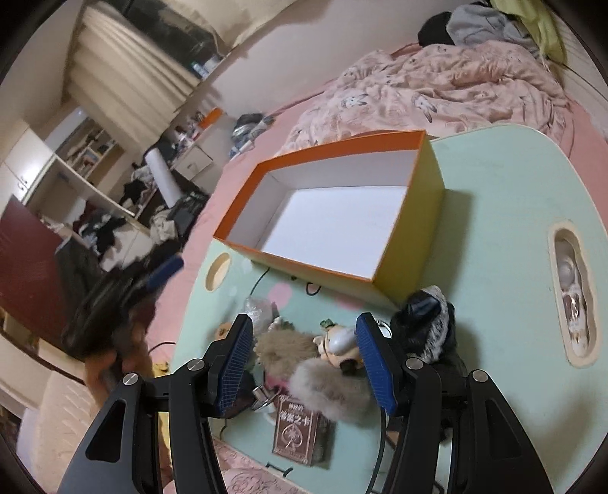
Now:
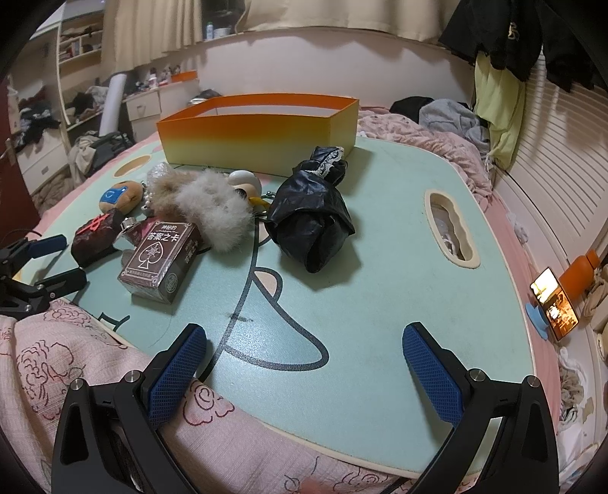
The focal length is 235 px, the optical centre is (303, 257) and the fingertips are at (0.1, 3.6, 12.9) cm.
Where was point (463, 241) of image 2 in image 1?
[590, 312]
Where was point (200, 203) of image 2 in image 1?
[316, 403]
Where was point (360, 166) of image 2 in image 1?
[460, 223]
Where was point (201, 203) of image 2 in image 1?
[316, 404]
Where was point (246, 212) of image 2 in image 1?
[363, 394]
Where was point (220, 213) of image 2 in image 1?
[338, 407]
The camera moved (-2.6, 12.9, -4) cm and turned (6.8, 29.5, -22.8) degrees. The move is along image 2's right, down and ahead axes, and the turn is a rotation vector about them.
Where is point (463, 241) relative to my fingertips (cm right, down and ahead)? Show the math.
In image 1: (590, 312)
Lens distortion: too large to triangulate
Estimated depth ≈ 17.3 cm
Right of the camera ≈ 14.2 cm
Down from the camera ≈ -1.5 cm
Offset = (right, down, depth) - fingertips = (14.2, -1.5, 17.3) - (0.1, 3.6, 12.9) = (14.1, -5.1, 4.4) cm
Is that point where the fingertips would close? no
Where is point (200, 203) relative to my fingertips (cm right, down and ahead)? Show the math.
In image 1: (316, 403)
Lens distortion: too large to triangulate
Estimated depth ≈ 14.0 cm
Right of the camera ≈ -6.7 cm
Down from the camera ≈ -3.6 cm
Offset = (right, down, depth) - fingertips = (-6.7, -3.6, 14.0) - (0.1, 3.6, 12.9) = (-6.8, -7.2, 1.1) cm
Is that point where the fingertips would close? no
